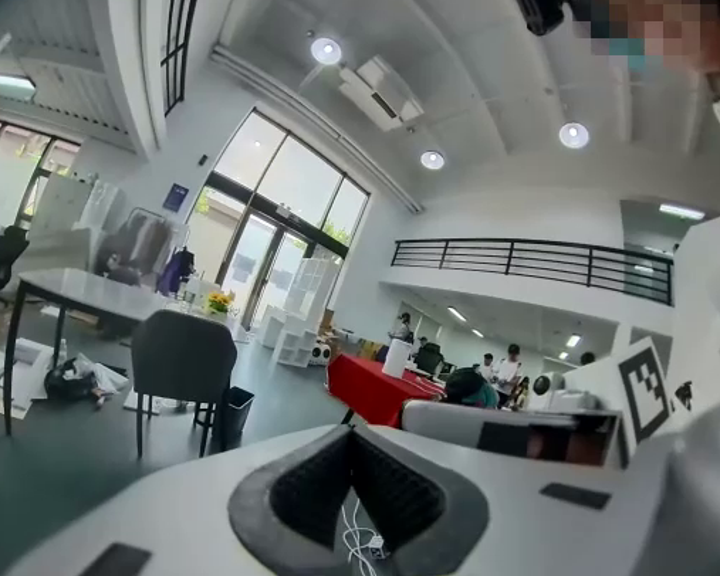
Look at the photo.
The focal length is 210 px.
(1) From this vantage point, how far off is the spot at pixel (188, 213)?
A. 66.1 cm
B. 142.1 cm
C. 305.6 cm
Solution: C.
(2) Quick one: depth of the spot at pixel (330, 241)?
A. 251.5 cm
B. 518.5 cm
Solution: B.
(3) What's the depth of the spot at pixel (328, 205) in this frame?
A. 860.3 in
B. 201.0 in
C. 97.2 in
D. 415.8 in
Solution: B.
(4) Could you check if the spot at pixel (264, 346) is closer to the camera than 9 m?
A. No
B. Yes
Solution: B.
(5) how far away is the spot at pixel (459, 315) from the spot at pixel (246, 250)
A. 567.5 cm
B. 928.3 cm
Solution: A.
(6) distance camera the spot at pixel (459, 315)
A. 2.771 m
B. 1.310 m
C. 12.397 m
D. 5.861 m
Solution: D.
